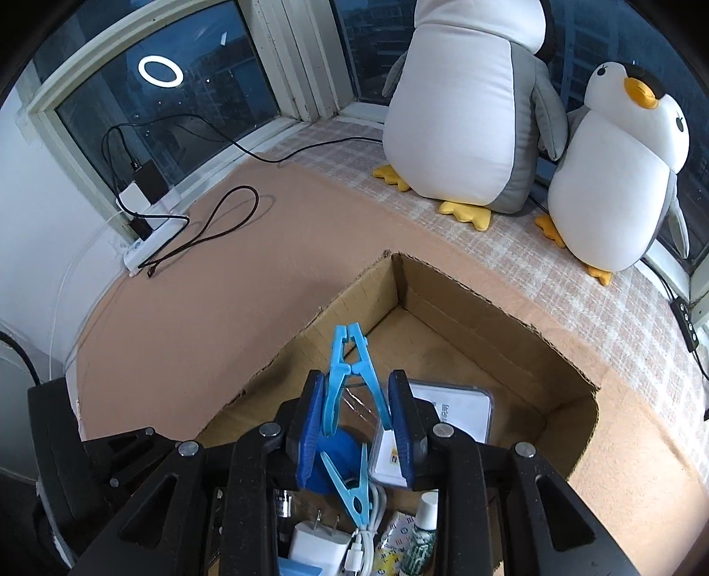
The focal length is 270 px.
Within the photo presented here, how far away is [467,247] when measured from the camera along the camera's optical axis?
9.63 inches

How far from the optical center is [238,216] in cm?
33.6

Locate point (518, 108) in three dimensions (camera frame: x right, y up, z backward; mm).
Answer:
(139, 170, -155)

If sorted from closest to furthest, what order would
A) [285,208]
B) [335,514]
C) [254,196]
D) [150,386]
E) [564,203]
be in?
[335,514]
[564,203]
[150,386]
[285,208]
[254,196]

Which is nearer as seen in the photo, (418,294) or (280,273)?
(418,294)

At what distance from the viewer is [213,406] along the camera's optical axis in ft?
0.696

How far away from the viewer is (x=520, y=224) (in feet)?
0.806

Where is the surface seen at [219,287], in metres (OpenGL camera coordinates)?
(-0.152, 0.023, -0.279)

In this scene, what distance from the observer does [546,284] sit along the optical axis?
20.9 cm

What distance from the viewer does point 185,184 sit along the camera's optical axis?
0.391 m

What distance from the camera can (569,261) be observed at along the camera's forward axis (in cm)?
21.5

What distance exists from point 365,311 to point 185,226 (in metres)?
0.346

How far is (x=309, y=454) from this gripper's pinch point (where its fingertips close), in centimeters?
5.6

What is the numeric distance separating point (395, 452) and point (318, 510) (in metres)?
0.077

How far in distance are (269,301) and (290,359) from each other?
0.107 meters

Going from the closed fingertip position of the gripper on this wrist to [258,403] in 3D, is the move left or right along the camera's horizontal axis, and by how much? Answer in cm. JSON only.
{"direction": "left", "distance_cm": 6.5}

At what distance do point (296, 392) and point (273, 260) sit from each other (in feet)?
0.495

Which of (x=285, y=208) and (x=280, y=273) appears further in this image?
(x=285, y=208)

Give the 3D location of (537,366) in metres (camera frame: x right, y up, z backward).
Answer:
(0.111, -0.036, -0.139)

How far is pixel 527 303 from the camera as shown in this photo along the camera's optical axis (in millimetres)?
203

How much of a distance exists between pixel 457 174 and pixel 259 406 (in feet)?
0.846

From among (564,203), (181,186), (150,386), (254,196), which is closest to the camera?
(564,203)

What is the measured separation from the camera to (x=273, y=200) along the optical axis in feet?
1.100

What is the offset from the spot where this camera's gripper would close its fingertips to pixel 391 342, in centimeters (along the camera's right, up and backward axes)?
(2.6, 1.0, -7.7)

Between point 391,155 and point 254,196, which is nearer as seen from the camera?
point 391,155

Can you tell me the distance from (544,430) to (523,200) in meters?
0.219

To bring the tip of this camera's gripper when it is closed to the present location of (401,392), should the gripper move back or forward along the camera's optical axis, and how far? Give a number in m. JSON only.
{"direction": "back", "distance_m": 0.029}
